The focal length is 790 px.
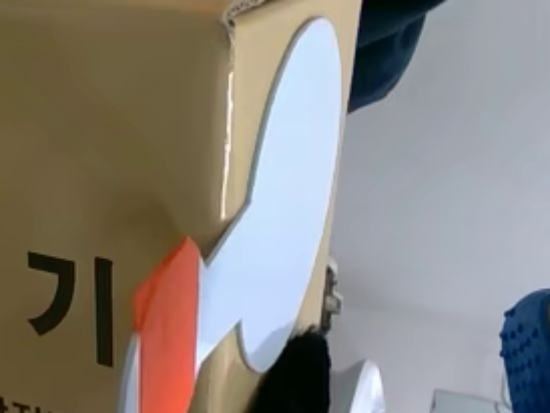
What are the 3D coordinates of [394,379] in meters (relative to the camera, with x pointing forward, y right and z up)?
(2.460, 0.377, -0.551)

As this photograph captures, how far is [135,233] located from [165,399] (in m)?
0.031

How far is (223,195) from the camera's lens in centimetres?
11.6

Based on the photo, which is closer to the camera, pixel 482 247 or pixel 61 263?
pixel 61 263

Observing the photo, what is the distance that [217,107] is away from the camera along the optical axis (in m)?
0.111

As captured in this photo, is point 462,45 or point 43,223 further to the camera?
point 462,45

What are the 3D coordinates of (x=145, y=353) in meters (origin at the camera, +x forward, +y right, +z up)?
(0.088, -0.015, -0.017)

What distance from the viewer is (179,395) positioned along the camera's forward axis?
103mm

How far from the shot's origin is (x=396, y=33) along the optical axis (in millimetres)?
601

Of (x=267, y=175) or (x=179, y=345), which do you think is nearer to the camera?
(x=179, y=345)

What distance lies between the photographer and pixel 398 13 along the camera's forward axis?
22.08 inches

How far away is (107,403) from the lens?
5.27 inches

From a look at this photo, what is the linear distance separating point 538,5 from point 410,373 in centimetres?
147.3

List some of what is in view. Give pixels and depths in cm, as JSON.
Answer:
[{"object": "white round paddle", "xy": [271, 201], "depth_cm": 13.9}]

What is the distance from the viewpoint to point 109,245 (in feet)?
0.399

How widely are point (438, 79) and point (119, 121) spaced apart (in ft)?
4.568

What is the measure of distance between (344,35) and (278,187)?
1.99 inches

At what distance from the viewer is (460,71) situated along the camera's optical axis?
4.649 feet
